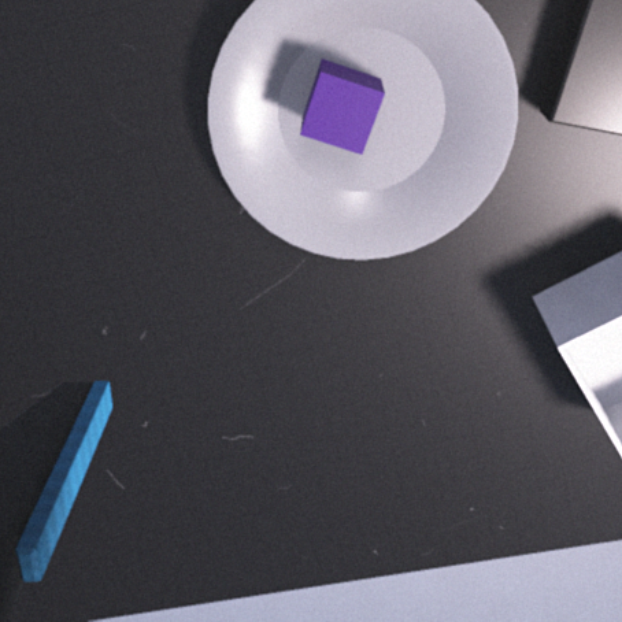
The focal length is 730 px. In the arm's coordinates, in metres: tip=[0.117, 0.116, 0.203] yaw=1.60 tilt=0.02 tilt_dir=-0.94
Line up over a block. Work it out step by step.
Block: pixel (341, 107)
Where the gripper would land: (346, 56)
Error right in the image ≈ -0.002 m
Error up in the image ≈ -0.017 m
Image right, in the arm's axes = (cos(yaw), sin(yaw)) = (cos(1.60), sin(1.60)) = (-0.029, 1.000)
Image up, in the arm's axes = (-sin(yaw), cos(yaw)) = (-1.000, -0.029)
Move = error right × image right + error up × image up = -0.002 × (-0.029, 1.000) + (-0.017) × (-1.000, -0.029) = (0.017, -0.002) m
New position = tip + move = (0.117, 0.116) + (0.017, -0.002) = (0.134, 0.114) m
Length of the move = √(0.017² + (-0.002)²) = 0.017 m
Lined up to begin with (within 0.02 m)? 0.017 < 0.02, so yes
